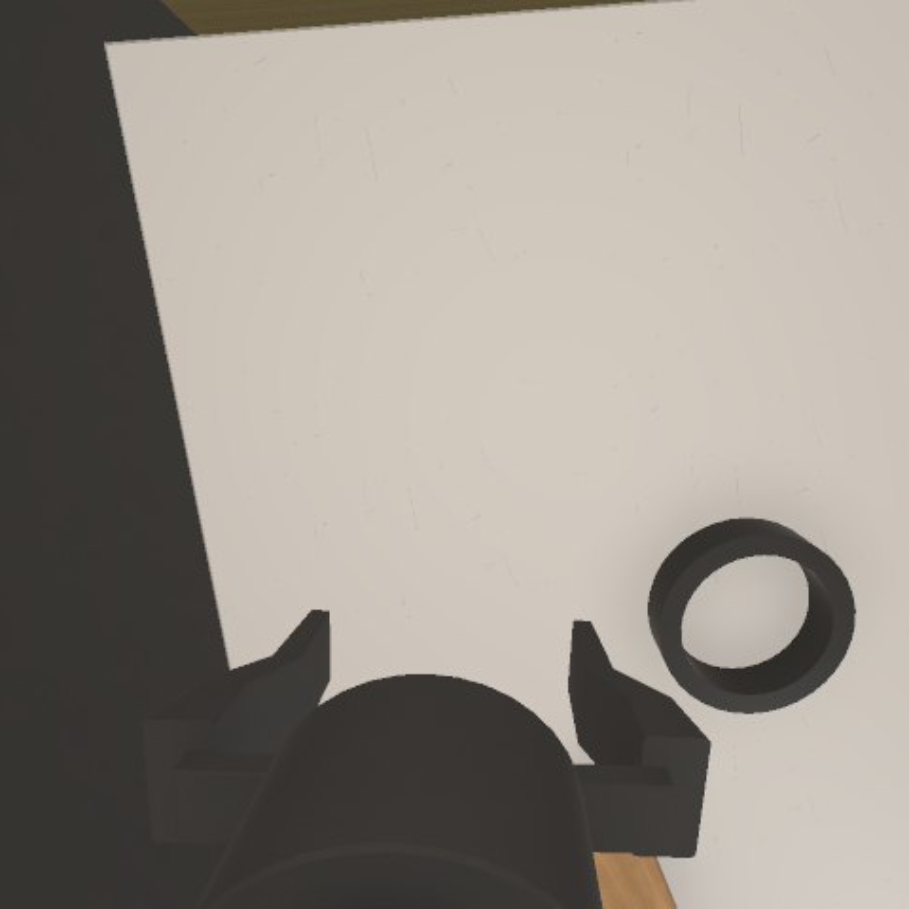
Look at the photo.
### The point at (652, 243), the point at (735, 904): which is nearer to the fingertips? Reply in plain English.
Pretty sure it's the point at (652, 243).

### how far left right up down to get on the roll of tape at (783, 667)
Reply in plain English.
Translate 163 mm to the right and 86 mm down.

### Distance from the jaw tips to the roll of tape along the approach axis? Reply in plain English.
About 128 mm, forward only.

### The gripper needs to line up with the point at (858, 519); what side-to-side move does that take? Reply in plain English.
Roughly 200 mm to the right for the point at (858, 519).

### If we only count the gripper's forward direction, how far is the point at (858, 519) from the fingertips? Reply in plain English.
Around 138 mm to go.

